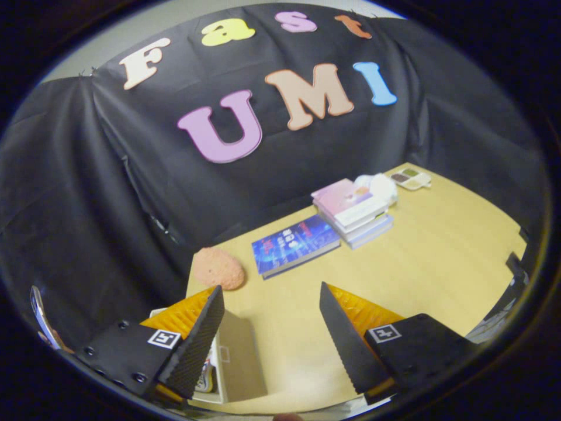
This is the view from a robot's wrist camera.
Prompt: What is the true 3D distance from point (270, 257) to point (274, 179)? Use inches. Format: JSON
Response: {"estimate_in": 16.3}

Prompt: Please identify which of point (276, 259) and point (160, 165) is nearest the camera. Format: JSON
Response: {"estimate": "point (276, 259)"}

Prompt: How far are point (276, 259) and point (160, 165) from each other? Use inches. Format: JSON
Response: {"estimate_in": 25.8}

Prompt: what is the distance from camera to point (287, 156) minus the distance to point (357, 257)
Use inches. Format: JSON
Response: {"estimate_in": 11.5}

